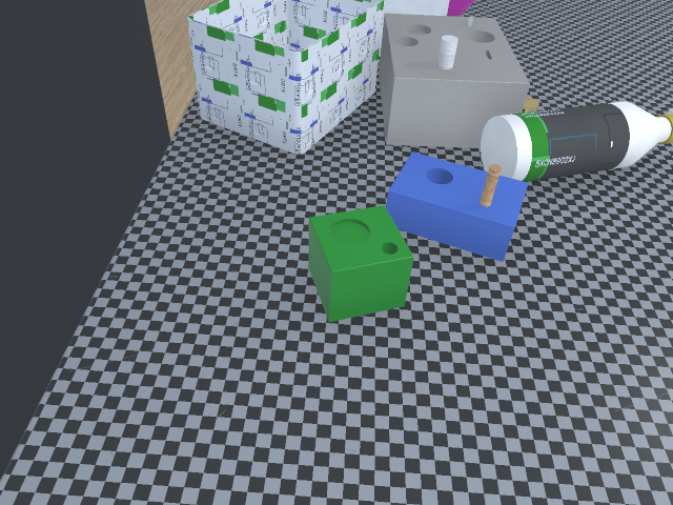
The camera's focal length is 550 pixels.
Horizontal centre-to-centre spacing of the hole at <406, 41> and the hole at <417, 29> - 4 centimetres
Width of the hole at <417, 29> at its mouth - 3 centimetres
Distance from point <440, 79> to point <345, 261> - 25 centimetres
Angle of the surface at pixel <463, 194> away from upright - 90 deg
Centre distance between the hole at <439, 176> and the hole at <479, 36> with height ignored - 23 centimetres
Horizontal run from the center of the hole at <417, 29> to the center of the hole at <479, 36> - 7 centimetres
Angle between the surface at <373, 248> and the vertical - 90 deg
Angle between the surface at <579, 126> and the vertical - 59 deg
